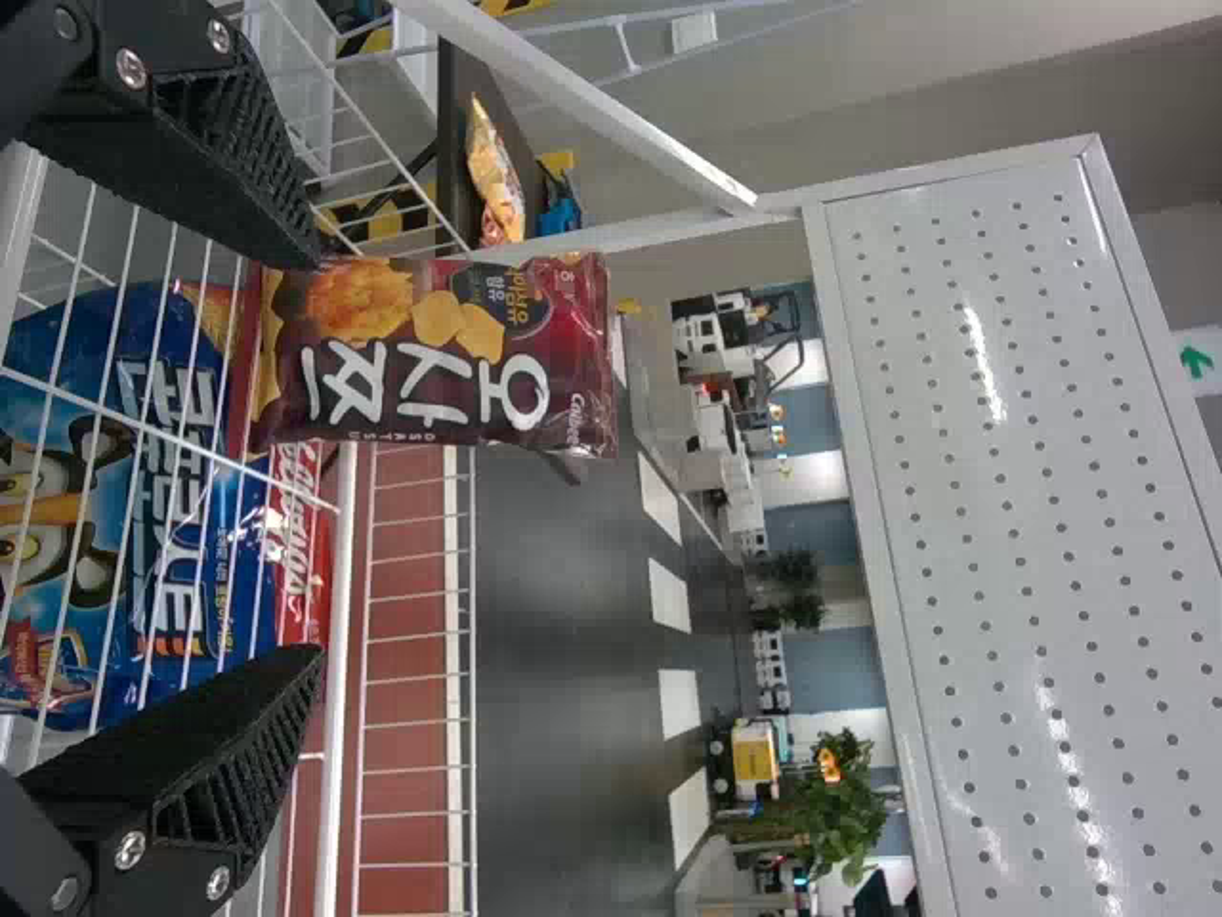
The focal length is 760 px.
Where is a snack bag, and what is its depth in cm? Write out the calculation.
Pixel: (392, 352)
Edge pixels: (260, 355), (608, 355)
Size in pixels = 608 − 260 = 348 px
True size ≈ 22.5 cm
Distance from the camera = focal length × true size / size in pixels = 760 × 22.5 / 348 = 49.1 cm
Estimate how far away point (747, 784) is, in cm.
686.4
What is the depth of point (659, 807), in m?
5.242
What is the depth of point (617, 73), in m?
1.933
